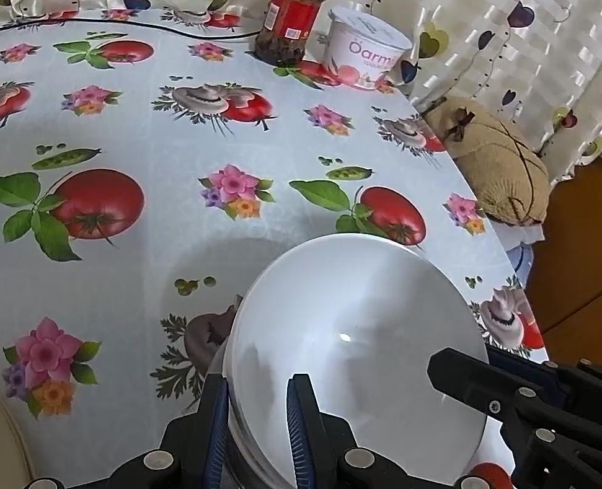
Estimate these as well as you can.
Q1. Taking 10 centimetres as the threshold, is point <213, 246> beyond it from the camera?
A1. yes

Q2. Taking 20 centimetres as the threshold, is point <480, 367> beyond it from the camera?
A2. no

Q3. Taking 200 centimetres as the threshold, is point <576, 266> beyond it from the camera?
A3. no

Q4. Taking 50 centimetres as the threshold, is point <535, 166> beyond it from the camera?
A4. yes

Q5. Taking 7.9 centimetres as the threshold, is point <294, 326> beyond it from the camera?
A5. yes

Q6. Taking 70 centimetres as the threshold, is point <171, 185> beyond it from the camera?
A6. no

